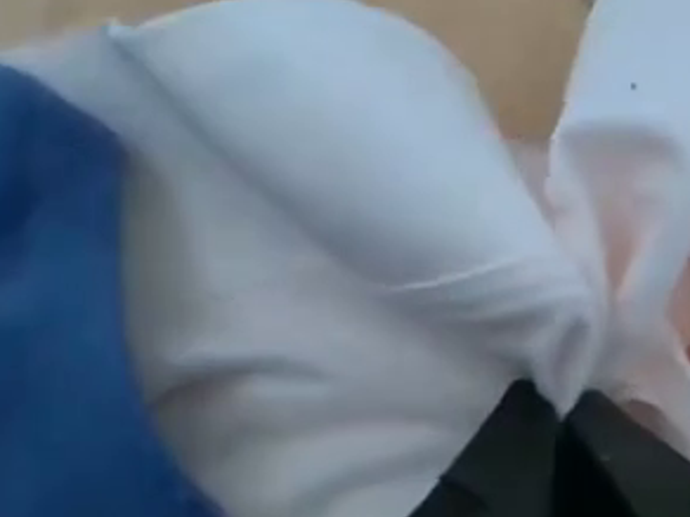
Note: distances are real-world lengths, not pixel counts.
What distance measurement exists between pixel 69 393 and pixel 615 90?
8.3cm

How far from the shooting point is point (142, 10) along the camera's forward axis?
15.0 cm

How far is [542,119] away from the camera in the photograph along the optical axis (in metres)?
0.145

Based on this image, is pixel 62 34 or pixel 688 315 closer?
pixel 688 315

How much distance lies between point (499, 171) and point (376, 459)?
44 millimetres

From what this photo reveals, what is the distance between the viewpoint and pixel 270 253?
115 mm

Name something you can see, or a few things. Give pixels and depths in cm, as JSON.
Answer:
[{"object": "white cloth", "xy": [341, 300], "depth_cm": 11.1}]

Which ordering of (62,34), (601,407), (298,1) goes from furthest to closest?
(62,34) → (298,1) → (601,407)

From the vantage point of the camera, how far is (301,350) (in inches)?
4.36

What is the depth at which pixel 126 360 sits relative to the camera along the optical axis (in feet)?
0.361

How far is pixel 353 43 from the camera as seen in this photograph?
0.367 ft

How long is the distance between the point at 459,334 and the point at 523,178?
25mm

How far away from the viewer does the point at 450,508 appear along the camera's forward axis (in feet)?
0.219

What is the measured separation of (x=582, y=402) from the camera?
0.303 feet

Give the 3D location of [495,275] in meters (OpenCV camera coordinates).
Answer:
(0.020, 0.002, 0.100)

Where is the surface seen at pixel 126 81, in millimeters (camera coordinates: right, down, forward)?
(-32, -26, 123)

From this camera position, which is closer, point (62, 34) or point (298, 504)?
point (298, 504)

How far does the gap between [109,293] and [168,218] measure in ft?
0.048
